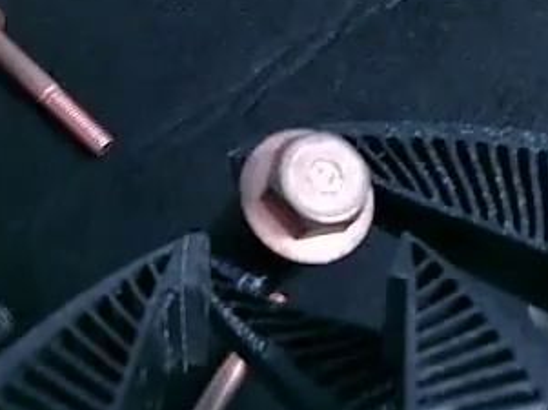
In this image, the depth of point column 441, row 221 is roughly 0.146 meters.
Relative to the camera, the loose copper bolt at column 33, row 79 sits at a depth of 0.302 meters.
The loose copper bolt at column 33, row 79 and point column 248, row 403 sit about 0.140 meters from each other.
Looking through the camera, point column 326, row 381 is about 0.128 meters away.
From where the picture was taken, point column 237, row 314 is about 0.137 meters away.
